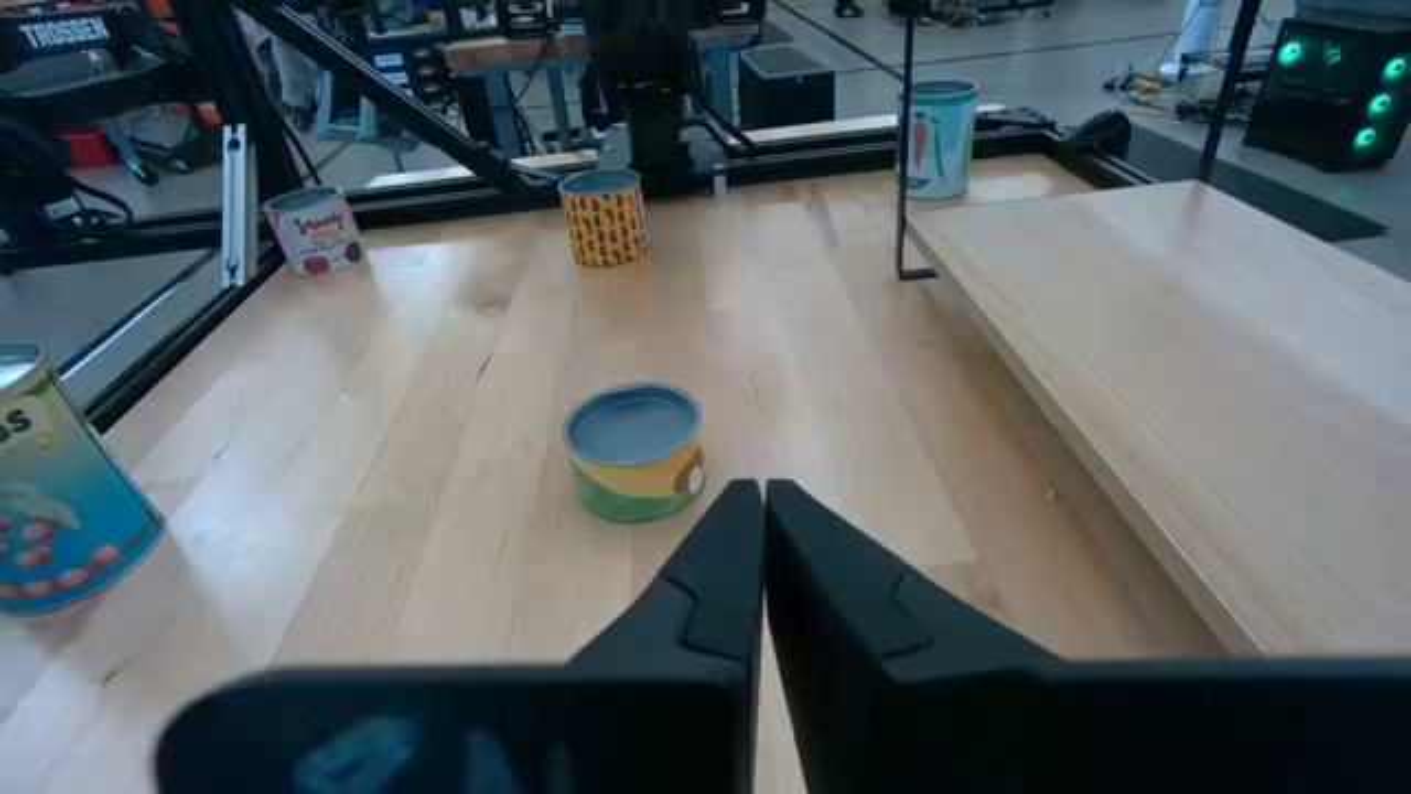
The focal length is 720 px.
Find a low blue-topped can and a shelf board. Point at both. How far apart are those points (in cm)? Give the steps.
Low blue-topped can: pixel (636, 451), depth ≈ 32.8 cm
Shelf board: pixel (1191, 312), depth ≈ 33.5 cm
Gap across the image ≈ 27.0 cm
Depth gap = 33.5 − 32.8 = 0.7 cm
Distance = √(gap across the image² + depth gap²) = √(27.0² + 0.7²) = 27.0 cm
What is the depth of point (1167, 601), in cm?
25.7
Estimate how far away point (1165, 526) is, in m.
0.229
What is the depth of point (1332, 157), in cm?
288.9
